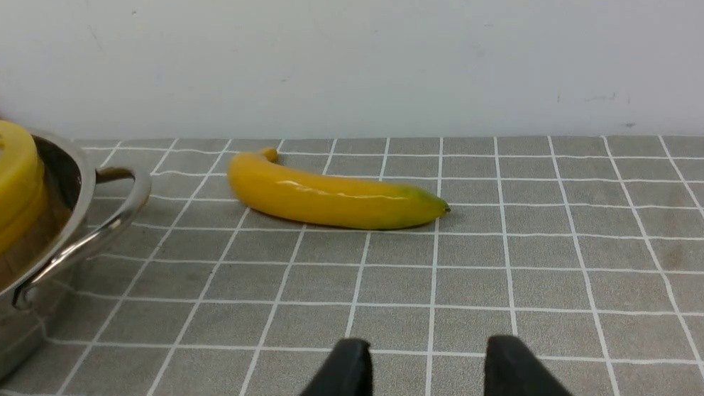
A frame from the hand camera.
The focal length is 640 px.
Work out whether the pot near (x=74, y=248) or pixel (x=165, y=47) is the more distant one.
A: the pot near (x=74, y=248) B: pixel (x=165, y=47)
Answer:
B
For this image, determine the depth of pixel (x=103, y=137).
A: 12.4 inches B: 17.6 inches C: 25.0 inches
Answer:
C
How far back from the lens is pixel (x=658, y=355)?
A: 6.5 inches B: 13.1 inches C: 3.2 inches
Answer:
B
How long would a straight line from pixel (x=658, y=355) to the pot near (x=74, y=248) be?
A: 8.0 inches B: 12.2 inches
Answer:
B
